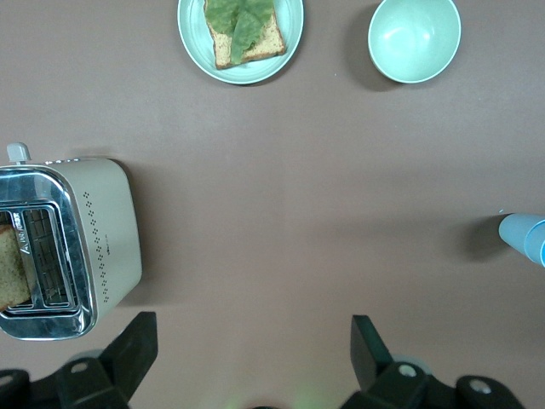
How far away from the viewer does the spot at 111,54 sit, in centimeters? Just the number.
=> 55.2
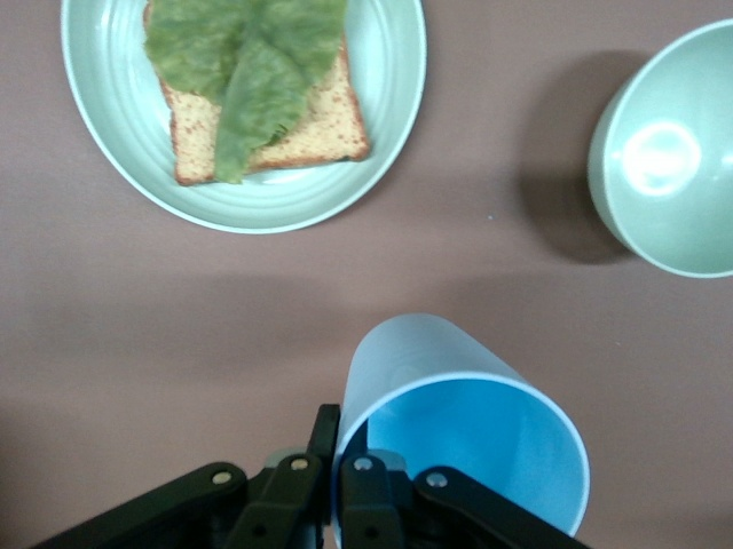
How far away from the viewer does the spot at 651,514 sit, in centimeters? Just the number.
=> 35.3
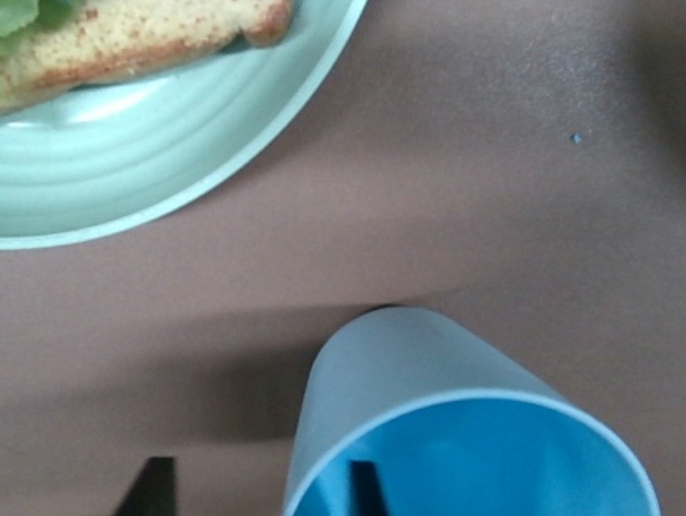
How far away from the viewer does the spot at 566,62 sit, in centimeters? Just the number.
=> 18.3
